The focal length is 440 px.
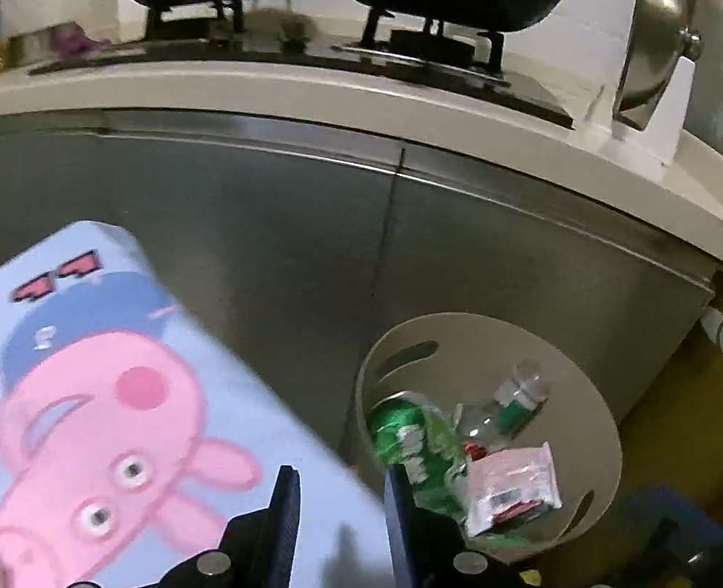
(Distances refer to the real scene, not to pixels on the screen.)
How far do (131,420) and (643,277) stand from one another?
1.521ft

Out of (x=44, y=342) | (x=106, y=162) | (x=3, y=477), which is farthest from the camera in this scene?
(x=106, y=162)

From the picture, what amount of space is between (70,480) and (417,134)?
0.367 m

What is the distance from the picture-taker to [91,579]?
143 mm

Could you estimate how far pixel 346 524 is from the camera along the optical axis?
19.0cm

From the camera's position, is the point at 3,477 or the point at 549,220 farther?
the point at 549,220

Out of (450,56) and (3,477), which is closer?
(3,477)

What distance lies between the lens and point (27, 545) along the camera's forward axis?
14.4 centimetres

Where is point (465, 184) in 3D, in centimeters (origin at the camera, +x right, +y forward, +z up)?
(9.8, 40.4, 10.6)

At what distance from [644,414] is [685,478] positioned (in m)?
0.136

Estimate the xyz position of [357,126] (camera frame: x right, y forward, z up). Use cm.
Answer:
(-0.2, 38.7, 15.5)

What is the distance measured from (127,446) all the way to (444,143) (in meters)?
0.339

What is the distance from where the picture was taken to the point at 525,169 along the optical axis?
36.5 centimetres

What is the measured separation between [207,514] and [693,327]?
0.546m

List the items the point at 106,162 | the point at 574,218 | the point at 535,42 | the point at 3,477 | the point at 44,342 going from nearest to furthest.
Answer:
the point at 3,477
the point at 44,342
the point at 574,218
the point at 106,162
the point at 535,42

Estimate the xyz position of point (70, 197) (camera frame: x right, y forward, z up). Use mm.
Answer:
(-413, 530, 157)

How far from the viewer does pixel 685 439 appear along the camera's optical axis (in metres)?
0.387

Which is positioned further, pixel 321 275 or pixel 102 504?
pixel 321 275

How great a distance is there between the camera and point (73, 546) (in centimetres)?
15.2

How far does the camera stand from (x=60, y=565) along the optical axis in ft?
0.469

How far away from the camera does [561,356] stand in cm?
36.2

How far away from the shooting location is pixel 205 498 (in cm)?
18.9

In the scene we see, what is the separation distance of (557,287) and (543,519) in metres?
0.233
